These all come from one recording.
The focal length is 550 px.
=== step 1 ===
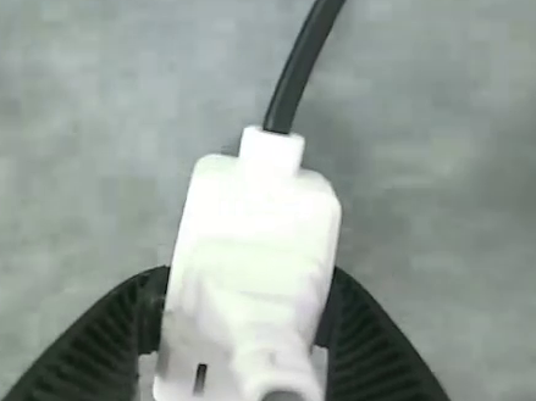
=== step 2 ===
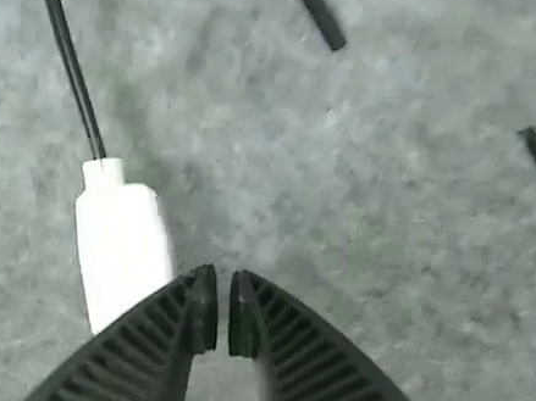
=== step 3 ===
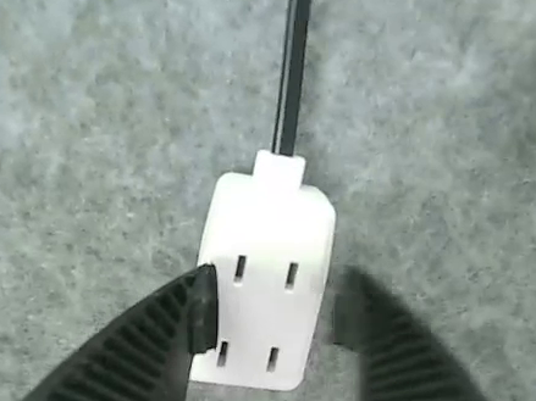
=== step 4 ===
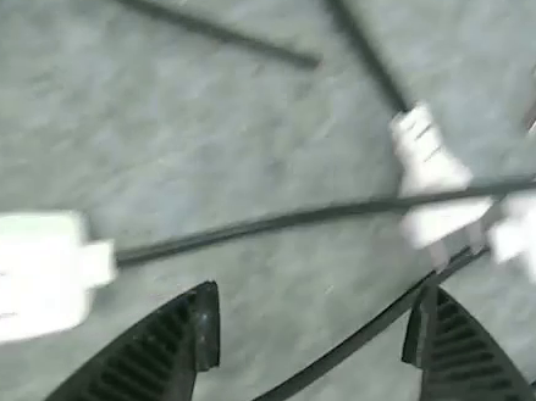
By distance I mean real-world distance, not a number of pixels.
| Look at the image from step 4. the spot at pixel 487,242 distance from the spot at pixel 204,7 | 5 in |
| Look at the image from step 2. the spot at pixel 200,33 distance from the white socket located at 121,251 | 3 in |
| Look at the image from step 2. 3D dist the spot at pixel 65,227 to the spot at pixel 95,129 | 1 in |
